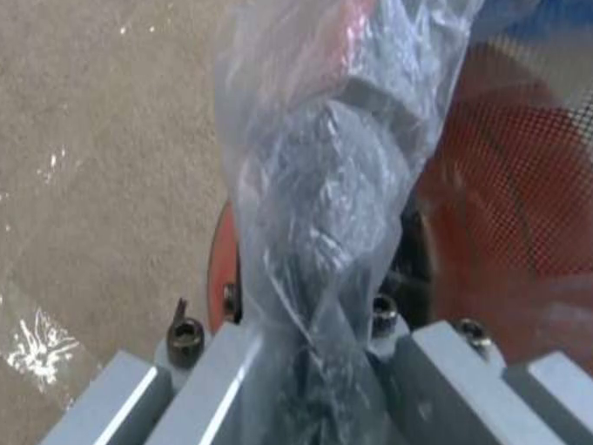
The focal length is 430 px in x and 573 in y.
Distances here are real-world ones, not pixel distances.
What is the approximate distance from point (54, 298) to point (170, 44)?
25.0cm

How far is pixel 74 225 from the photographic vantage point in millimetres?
392

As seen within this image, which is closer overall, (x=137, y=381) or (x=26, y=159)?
(x=137, y=381)

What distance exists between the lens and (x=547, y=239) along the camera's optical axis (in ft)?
0.71

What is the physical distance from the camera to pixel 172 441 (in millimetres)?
68

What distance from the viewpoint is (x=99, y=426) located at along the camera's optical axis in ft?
0.23

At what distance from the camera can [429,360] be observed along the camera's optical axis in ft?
0.28

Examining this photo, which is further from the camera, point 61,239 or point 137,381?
point 61,239

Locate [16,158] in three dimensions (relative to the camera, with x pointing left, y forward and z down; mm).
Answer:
(269, 381, -45)

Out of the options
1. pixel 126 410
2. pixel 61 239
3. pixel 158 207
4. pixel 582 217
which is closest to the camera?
pixel 126 410

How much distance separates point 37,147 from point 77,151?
36 millimetres

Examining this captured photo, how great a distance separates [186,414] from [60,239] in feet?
1.22

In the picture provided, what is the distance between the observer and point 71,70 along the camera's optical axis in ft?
1.40

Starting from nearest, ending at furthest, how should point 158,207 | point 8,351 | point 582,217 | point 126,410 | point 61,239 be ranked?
point 126,410
point 582,217
point 8,351
point 61,239
point 158,207

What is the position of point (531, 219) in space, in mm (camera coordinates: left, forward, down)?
(-114, 219, -1)

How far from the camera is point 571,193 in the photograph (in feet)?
0.67

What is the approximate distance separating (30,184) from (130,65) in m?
0.14

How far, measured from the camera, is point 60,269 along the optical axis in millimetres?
378

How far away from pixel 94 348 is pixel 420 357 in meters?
0.36

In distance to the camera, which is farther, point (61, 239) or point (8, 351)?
point (61, 239)

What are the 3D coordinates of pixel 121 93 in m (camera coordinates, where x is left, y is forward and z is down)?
(0.191, 0.444, -0.105)

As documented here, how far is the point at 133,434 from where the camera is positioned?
7.6 cm

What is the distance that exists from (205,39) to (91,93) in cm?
14.8
